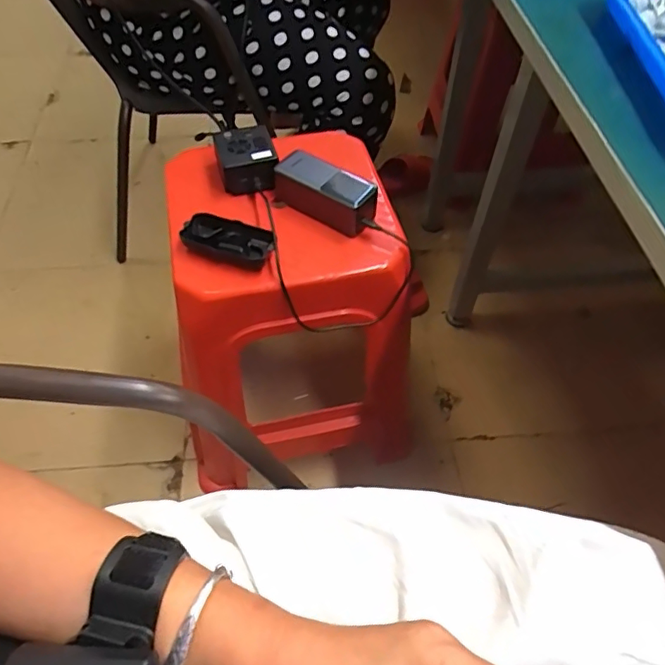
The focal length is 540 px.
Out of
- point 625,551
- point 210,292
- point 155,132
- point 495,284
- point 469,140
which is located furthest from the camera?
point 155,132

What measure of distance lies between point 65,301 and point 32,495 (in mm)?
1200

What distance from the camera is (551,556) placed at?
11.93 inches

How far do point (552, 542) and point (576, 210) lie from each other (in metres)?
1.22

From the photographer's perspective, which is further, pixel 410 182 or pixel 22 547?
pixel 410 182

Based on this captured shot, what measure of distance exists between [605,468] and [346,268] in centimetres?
70.0

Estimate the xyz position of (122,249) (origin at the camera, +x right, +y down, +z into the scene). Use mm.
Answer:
(-527, -207, 1358)

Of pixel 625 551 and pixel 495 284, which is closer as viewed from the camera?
pixel 625 551

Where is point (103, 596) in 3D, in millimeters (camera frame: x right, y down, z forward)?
(-111, 128, 264)

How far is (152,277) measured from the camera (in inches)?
53.69

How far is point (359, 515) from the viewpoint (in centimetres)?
37.8

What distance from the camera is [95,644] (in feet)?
0.82

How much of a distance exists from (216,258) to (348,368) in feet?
1.88

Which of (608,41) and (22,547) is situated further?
(608,41)

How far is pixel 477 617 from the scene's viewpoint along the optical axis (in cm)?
30.6

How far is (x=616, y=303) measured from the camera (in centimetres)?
116.5

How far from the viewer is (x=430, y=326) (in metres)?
1.20

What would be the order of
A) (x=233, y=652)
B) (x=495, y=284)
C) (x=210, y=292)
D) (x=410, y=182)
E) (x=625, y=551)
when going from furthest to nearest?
(x=410, y=182)
(x=495, y=284)
(x=210, y=292)
(x=625, y=551)
(x=233, y=652)

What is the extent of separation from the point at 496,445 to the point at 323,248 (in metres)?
0.57

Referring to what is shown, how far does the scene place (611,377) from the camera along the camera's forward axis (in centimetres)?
114.0

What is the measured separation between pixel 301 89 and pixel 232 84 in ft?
0.42

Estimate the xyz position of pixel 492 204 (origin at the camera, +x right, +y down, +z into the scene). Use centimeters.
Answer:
(27.6, -22.0, 93.2)

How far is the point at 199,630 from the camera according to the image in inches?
9.97
